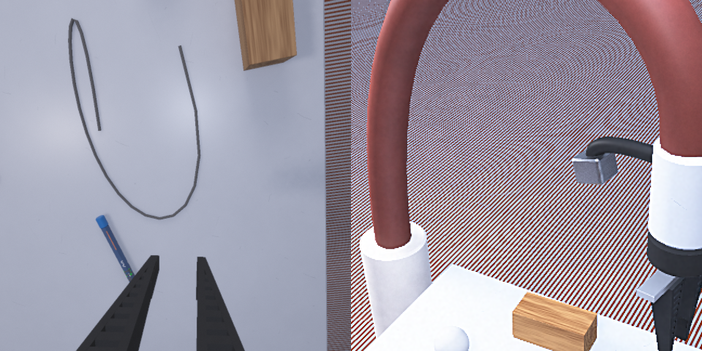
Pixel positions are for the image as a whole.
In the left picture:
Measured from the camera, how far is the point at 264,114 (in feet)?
0.81

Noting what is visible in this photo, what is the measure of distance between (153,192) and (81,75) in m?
0.15

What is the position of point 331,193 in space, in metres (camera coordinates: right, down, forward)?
(0.662, 0.077, 0.981)

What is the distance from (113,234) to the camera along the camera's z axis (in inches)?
12.32

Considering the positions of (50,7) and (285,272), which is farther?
(285,272)

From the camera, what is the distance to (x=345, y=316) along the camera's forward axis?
1.14 m

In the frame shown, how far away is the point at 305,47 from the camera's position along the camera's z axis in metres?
0.23

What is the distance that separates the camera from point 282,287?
0.995 ft

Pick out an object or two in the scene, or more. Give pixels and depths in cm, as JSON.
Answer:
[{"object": "pencil", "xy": [115, 246], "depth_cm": 30.6}, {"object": "block", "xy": [265, 31], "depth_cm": 19.4}]

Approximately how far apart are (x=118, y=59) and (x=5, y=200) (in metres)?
0.22

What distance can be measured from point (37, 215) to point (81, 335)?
192 mm

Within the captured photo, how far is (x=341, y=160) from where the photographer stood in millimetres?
939

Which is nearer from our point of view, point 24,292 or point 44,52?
point 44,52

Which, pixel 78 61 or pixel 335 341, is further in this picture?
pixel 335 341

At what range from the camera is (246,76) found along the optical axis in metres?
0.24

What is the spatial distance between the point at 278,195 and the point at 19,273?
1.154 feet

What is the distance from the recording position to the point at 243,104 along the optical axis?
249mm

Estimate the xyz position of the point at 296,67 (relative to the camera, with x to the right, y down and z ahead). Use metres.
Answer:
(0.120, -0.107, 0.232)
